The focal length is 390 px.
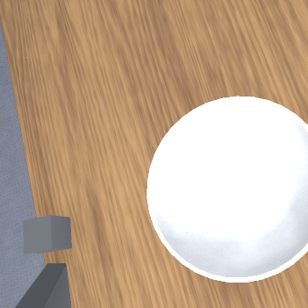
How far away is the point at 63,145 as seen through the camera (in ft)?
1.253

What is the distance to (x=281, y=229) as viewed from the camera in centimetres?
27.7

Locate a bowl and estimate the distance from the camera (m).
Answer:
[238,189], 0.301 m

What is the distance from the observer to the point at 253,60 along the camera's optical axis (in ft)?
1.061

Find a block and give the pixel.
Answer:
[46,234]

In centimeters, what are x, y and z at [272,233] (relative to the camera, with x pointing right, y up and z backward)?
(8.8, -5.9, -28.0)

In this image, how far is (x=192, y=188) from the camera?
0.312m

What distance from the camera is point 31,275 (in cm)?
140.8

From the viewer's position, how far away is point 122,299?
0.324m

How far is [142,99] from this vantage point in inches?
14.10

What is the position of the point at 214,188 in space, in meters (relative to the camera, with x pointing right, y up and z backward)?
(0.049, -0.027, -0.309)

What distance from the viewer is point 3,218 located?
59.53 inches
